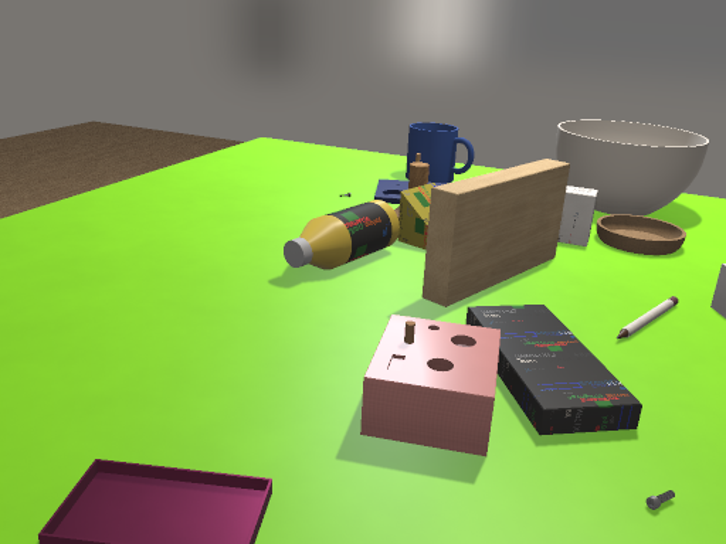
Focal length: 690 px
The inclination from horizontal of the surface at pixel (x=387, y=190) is 6°.
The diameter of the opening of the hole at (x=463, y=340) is 0.019 m.
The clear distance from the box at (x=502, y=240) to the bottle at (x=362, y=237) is 0.096 m.
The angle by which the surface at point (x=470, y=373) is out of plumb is 90°.
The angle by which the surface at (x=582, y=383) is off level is 0°.
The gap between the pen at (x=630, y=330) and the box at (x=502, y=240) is 0.146 m.
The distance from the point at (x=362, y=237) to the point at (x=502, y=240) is 0.152 m.
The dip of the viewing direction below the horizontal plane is 22°.
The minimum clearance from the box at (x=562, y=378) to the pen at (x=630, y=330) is 0.054 m.
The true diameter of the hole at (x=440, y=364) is 0.019 m.
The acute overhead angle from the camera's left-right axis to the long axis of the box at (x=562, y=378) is 80°.
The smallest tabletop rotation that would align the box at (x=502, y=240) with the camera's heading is 42°.
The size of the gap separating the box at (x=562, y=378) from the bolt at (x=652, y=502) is 0.070 m.
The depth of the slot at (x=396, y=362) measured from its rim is 0.003 m.
